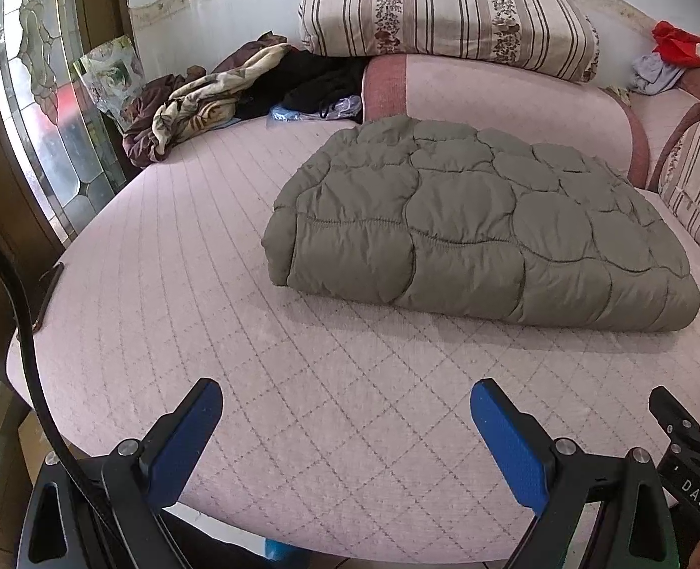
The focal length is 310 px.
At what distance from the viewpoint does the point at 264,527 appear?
168 millimetres

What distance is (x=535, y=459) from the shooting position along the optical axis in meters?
0.060

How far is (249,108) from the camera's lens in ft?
2.393

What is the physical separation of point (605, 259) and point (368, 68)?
0.709 meters

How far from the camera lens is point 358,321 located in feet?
0.936

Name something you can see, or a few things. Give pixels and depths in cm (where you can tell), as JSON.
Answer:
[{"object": "glass door", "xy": [44, 109]}, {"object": "coat", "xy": [484, 229], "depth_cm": 23.6}, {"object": "striped pillow", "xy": [449, 11]}, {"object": "pink bolster", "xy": [499, 105], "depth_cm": 55.7}, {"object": "bed", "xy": [229, 359], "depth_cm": 25.4}]

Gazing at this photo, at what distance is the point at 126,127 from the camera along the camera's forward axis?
711 millimetres

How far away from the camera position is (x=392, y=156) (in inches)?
12.47

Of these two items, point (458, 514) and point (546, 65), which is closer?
point (458, 514)

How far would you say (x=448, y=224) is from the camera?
23.8 cm

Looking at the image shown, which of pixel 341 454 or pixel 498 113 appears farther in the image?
pixel 498 113

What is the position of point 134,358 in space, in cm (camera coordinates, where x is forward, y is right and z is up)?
(24.1, -21.1, -7.1)

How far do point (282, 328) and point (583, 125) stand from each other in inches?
31.93

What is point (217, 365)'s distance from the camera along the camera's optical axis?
248mm

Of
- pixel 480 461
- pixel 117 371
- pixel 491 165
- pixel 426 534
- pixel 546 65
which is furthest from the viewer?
pixel 546 65

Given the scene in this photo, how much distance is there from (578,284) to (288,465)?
0.282 meters

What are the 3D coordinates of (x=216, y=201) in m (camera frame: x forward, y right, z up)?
(0.444, -0.211, 0.133)

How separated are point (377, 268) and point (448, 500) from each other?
188mm
